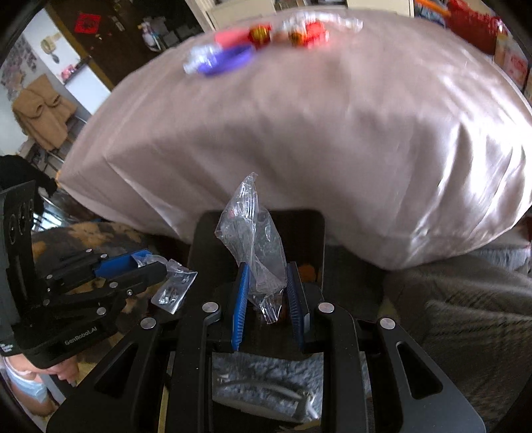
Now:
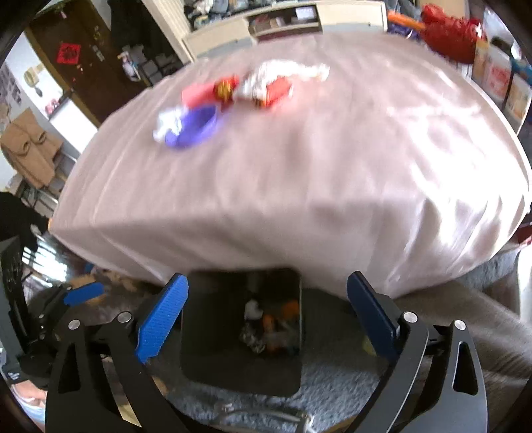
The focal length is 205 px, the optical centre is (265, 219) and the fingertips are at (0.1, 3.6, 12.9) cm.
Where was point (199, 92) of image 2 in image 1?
[233, 35]
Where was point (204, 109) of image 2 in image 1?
[239, 47]
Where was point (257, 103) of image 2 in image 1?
[295, 39]
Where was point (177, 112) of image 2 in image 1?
[211, 49]
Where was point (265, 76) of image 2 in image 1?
[304, 18]
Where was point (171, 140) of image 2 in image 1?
[203, 69]
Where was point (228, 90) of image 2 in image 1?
[264, 32]
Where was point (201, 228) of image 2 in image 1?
[231, 137]
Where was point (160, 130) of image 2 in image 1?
[191, 63]
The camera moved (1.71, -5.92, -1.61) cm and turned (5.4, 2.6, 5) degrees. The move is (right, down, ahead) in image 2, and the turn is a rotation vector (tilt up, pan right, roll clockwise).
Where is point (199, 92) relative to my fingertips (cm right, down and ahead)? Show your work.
In image 1: (233, 35)
Lens distortion: too large to triangulate
Depth by eye ≈ 24.6 cm
Right of the camera ≈ -9.7 cm
Down from the camera ≈ -18.4 cm
Offset = (right, down, depth) − fingertips = (-9.7, -18.4, 24.6) − (0.1, 3.6, 12.9) = (-9.8, -22.0, 11.7) cm
Between the fingers? no
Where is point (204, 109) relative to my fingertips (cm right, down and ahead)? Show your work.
In image 1: (239, 47)
Lens distortion: too large to triangulate
Depth by eye ≈ 23.9 cm
Right of the camera ≈ -8.2 cm
Down from the camera ≈ -14.7 cm
Offset = (right, down, depth) − fingertips = (-8.2, -14.7, 23.9) − (0.1, 3.6, 12.9) = (-8.3, -18.3, 11.0) cm
Between the fingers? no
